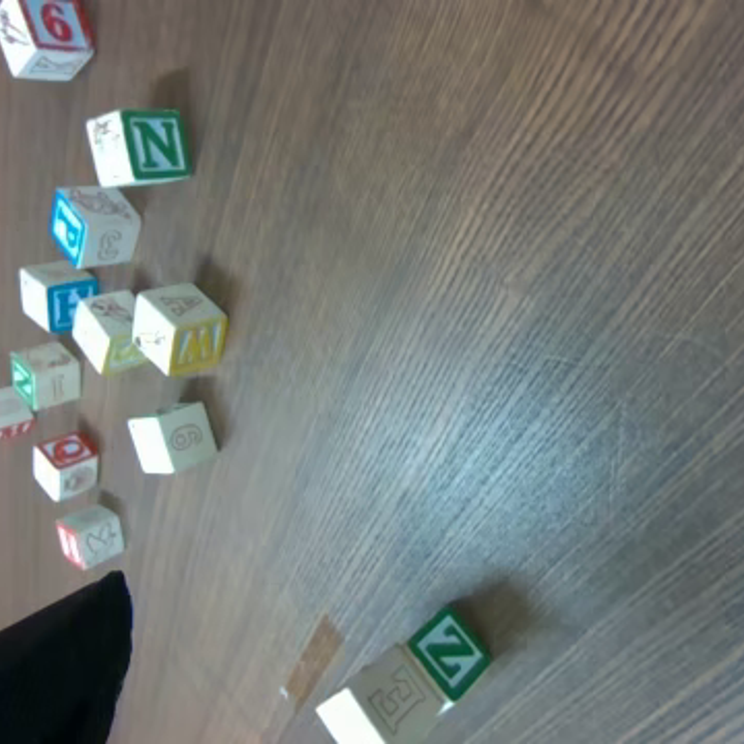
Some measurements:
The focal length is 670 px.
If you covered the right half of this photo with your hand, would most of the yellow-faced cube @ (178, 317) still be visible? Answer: yes
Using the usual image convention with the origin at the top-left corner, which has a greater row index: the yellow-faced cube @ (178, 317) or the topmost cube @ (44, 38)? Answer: the yellow-faced cube
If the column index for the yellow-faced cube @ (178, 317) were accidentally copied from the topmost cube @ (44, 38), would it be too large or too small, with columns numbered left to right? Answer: too small
